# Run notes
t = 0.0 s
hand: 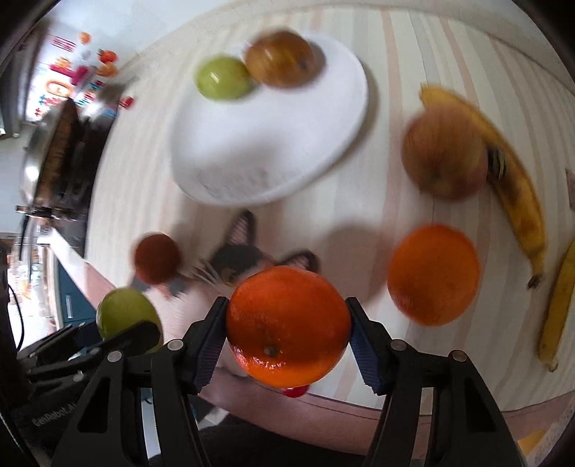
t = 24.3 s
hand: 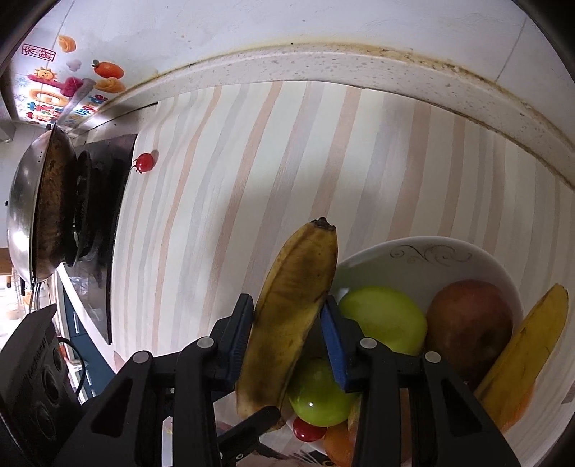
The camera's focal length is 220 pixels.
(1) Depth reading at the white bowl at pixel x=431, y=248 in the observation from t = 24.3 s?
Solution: About 0.117 m
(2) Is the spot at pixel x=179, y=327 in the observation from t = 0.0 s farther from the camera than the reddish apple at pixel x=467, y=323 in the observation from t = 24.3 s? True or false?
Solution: True
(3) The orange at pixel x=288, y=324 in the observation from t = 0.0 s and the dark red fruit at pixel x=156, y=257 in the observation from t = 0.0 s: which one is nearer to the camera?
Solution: The orange
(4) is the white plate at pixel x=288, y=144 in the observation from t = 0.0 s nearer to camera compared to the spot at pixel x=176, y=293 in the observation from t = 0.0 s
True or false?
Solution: True
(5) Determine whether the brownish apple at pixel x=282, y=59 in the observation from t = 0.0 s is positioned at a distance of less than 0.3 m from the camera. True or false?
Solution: True
